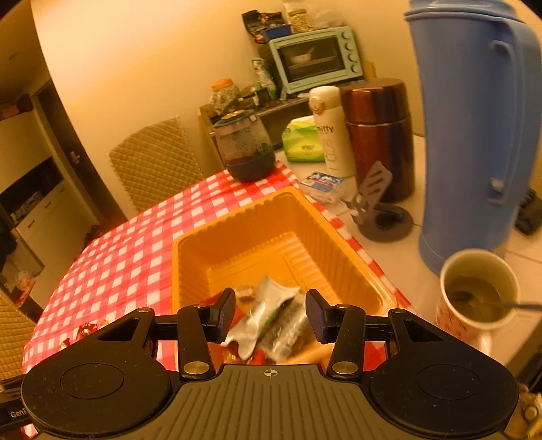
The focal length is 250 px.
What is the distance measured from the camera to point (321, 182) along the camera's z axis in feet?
1.488

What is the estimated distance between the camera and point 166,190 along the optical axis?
1.235 meters

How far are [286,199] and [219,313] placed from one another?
0.313 m

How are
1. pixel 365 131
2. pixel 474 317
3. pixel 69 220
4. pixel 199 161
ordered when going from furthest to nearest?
1. pixel 69 220
2. pixel 199 161
3. pixel 365 131
4. pixel 474 317

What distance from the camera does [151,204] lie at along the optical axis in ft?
4.055

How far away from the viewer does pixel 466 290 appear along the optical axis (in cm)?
20.0

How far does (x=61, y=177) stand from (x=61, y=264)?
1156 mm

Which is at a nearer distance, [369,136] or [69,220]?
[369,136]

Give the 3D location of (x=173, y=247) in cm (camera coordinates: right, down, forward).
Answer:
(-14.8, 2.1, 37.1)

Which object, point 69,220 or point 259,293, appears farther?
point 69,220

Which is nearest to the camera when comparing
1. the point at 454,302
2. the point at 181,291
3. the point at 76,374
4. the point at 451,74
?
the point at 76,374

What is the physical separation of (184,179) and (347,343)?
51.13 inches

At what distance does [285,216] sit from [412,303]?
0.769ft

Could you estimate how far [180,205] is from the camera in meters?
0.653

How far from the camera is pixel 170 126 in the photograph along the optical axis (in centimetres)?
110.7

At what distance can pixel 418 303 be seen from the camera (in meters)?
0.250

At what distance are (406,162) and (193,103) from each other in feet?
4.127

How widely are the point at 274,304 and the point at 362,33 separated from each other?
130.6cm

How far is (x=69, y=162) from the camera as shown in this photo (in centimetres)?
239.2

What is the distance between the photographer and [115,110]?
112.5 centimetres

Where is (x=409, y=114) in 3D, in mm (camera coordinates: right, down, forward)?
(215, -183, 315)

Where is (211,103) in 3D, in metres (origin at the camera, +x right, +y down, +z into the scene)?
(-0.298, -0.669, 1.156)

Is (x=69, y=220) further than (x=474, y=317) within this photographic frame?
Yes
